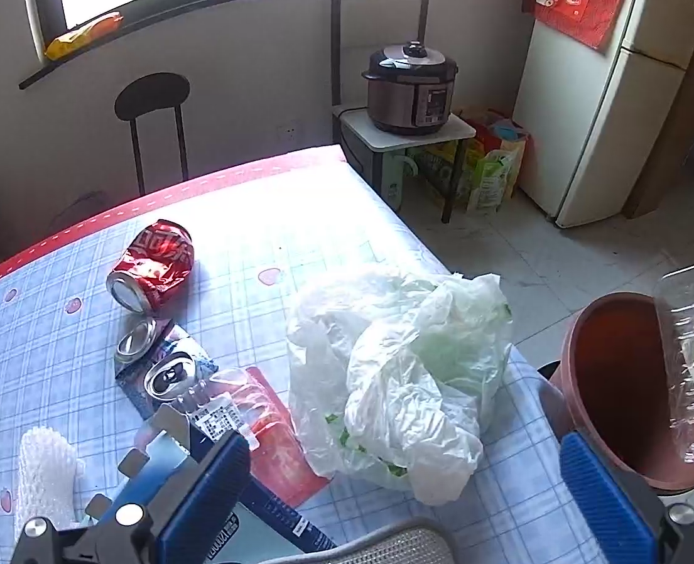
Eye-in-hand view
The spot at pixel [558, 76] to the spot at pixel [477, 414], how far? Measure in inches.
Answer: about 58.2 inches
Report the depth value at the spot at pixel [391, 368]. Measure in inches.
Answer: about 9.2 inches
From where this photo was taken, how far away is the spot at pixel [533, 239]? Measure in inches.
Answer: about 57.4 inches
